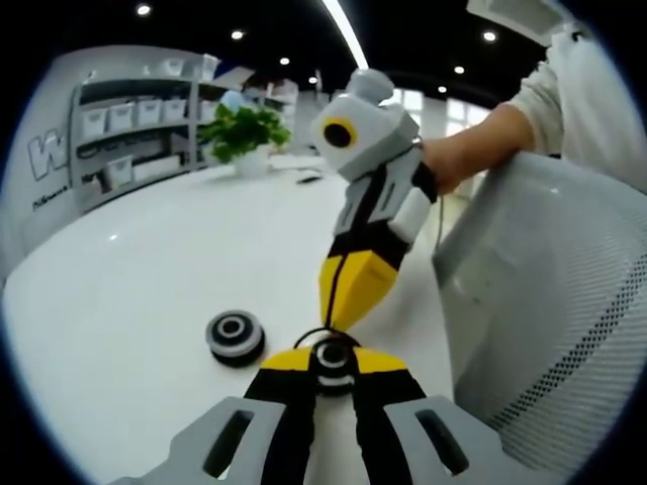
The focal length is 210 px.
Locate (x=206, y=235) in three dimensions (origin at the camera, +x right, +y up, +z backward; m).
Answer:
(-0.191, 0.019, -0.300)

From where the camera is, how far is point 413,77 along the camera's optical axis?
10.023 feet

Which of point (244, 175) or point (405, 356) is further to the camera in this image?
point (244, 175)

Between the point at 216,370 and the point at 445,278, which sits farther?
the point at 445,278

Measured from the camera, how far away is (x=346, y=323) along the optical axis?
0.115 metres

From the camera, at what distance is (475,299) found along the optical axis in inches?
7.57

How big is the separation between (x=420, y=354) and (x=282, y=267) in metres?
0.168

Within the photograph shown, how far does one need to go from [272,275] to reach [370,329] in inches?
4.63

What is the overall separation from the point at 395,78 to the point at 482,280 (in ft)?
16.478

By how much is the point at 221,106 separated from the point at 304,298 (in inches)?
32.81

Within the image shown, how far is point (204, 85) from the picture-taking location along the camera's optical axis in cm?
166.6

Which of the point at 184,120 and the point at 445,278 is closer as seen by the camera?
the point at 445,278

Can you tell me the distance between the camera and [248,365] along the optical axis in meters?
0.126

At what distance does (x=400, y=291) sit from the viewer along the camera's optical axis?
0.209 m

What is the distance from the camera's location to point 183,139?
2051 millimetres

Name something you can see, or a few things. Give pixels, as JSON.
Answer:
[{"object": "thin black rubber ring", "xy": [314, 330]}]

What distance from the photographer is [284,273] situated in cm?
22.8

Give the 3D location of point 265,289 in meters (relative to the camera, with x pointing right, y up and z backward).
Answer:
(-0.062, -0.041, -0.202)
